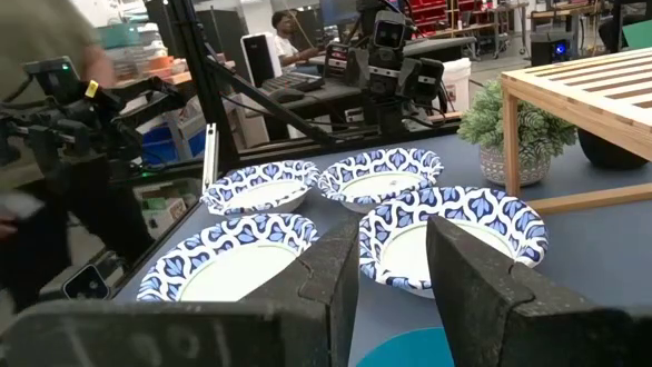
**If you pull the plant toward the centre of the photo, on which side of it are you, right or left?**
left

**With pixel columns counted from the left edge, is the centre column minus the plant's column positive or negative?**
negative

